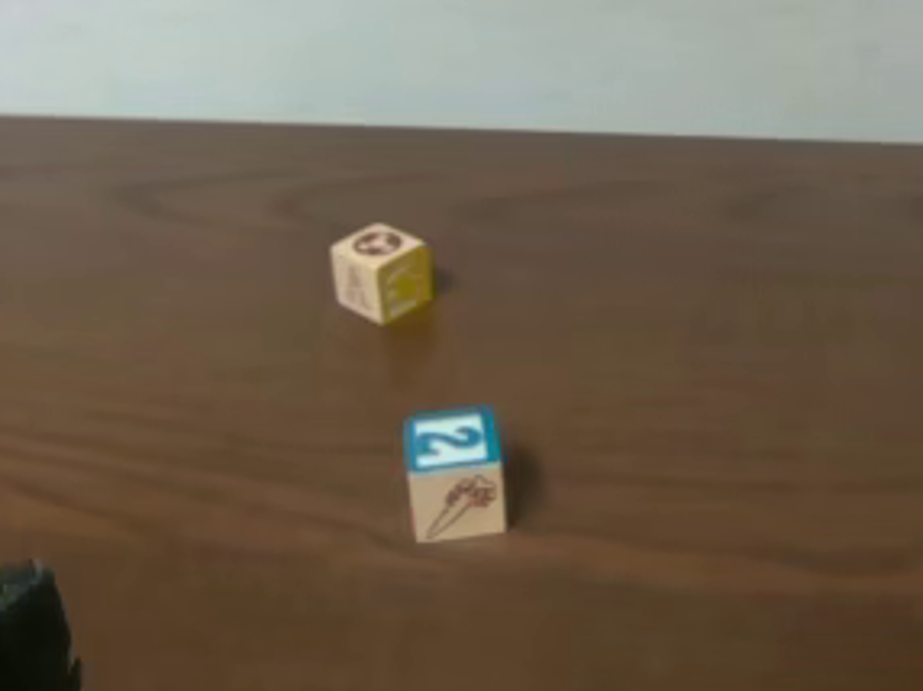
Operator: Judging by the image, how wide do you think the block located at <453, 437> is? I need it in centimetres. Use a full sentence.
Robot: To grasp the block located at <453, 437>, the gripper must open about 2.9 cm.
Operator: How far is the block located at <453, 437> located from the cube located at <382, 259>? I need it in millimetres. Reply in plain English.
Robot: Straight-line distance, the block located at <453, 437> to the cube located at <382, 259>: 125 mm.
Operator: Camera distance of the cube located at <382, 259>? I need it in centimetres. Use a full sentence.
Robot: Along the camera's viewing axis, the cube located at <382, 259> is 44.2 cm out.
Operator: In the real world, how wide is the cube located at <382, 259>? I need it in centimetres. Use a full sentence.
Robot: To fit around the cube located at <382, 259>, the fingers should spread 4.0 cm.
